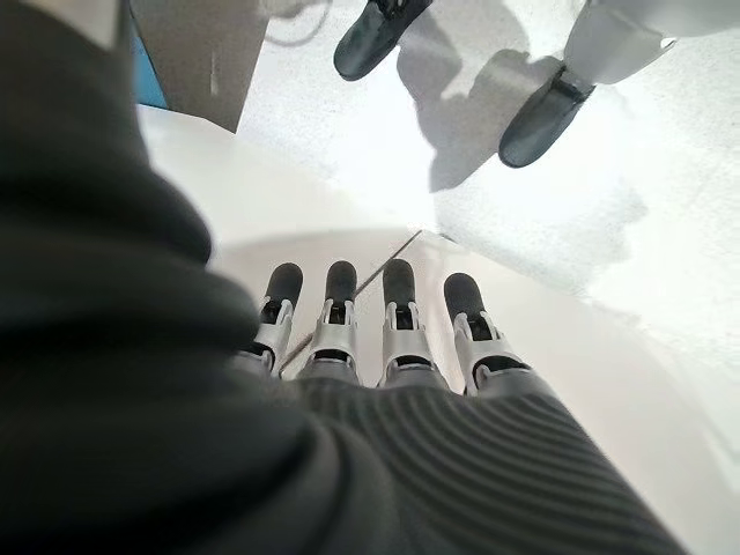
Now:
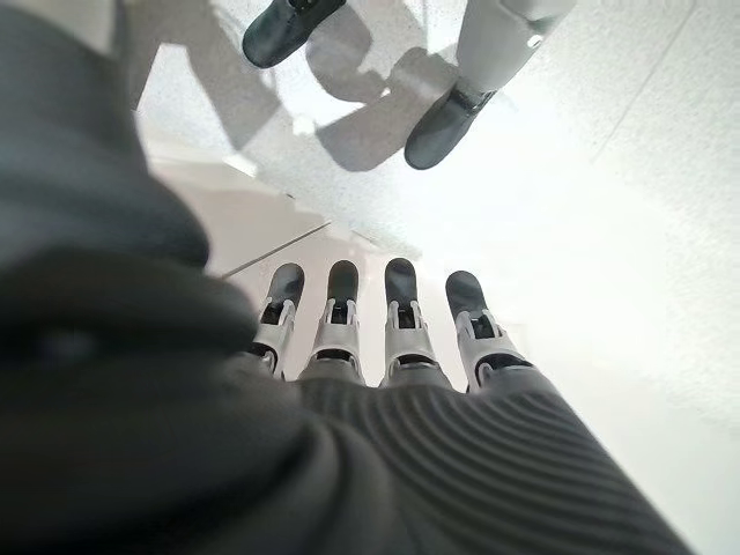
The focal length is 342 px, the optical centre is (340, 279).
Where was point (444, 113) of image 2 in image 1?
[545, 106]
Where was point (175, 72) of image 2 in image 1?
[268, 94]
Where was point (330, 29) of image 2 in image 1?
[418, 30]
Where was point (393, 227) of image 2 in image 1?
[484, 228]
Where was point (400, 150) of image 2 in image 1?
[493, 149]
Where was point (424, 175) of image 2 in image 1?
[520, 172]
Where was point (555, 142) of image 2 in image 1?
[679, 127]
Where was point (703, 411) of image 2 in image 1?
out of view
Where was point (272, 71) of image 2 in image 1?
[361, 81]
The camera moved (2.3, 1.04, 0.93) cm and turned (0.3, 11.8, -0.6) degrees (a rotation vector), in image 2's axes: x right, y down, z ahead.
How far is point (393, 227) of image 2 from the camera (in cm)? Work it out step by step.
In image 1: (484, 228)
Lens distortion: small
Without the rotation = (484, 228) rotated by (-0.3, -11.8, 0.6) degrees = (407, 234)
Disparity in x = 407 - 393 = 14 px
Pixels from centre = 407 - 340 = 67 px
Depth = (focal length × move right - pixels from centre × move ahead) / disparity = (342 × 2.3 - 67 × 0.93) / 14 = (786.6 - 62.31) / 14 = 724.29 / 14 = 51.7 cm
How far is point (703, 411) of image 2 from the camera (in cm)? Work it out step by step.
In image 1: out of view, so can't triangulate
Depth by eye ≈ 49.9 cm
